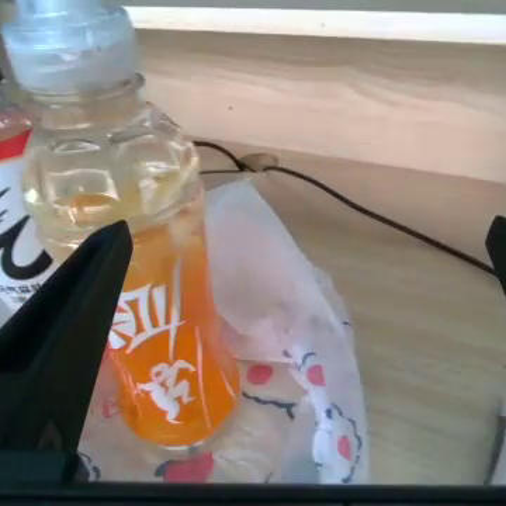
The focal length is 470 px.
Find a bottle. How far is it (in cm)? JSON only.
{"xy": [114, 160], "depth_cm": 15.4}
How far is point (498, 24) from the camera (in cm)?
30.4
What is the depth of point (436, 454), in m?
0.250
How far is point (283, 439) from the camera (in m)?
0.258
